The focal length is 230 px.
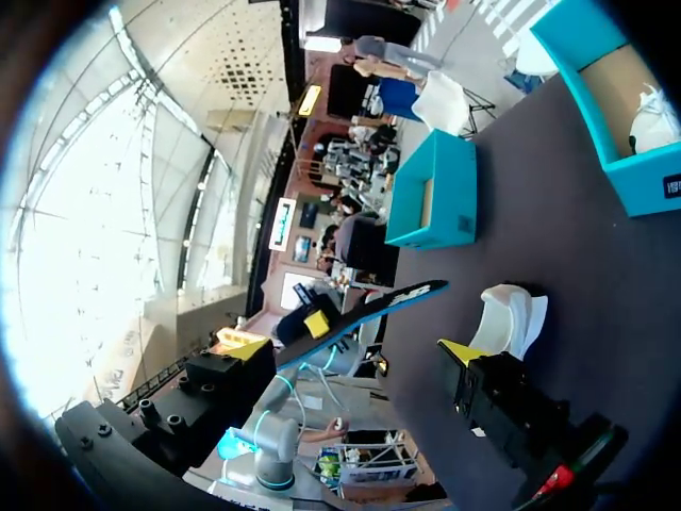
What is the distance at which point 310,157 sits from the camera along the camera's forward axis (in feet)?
21.805

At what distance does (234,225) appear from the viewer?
20.600 ft

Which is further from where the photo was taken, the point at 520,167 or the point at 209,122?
the point at 209,122

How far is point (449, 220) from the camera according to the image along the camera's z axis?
50.3 cm

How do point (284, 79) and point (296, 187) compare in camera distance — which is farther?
point (296, 187)

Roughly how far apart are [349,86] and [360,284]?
5684 millimetres

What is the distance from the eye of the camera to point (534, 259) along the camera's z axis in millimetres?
316

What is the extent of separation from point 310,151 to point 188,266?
200.16 inches

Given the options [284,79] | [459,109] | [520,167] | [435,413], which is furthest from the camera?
[284,79]

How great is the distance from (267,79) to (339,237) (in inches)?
226.22

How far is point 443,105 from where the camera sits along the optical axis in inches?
52.59

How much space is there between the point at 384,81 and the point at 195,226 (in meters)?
5.630

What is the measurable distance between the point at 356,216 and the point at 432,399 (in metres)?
1.850

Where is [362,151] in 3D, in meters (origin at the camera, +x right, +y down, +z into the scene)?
(0.145, -2.292, 4.264)

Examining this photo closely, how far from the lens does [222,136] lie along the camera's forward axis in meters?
4.977

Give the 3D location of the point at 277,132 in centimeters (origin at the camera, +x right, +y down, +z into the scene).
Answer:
(-261.4, -433.3, 628.0)

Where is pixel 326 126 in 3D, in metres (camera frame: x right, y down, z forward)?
(-0.948, -4.414, 6.291)

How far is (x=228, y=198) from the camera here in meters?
5.829

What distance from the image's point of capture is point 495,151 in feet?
1.455

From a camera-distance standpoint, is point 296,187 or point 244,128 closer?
point 244,128

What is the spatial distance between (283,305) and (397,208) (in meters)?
6.929

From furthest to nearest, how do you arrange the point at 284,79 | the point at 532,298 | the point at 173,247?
1. the point at 284,79
2. the point at 173,247
3. the point at 532,298

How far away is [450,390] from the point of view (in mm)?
83
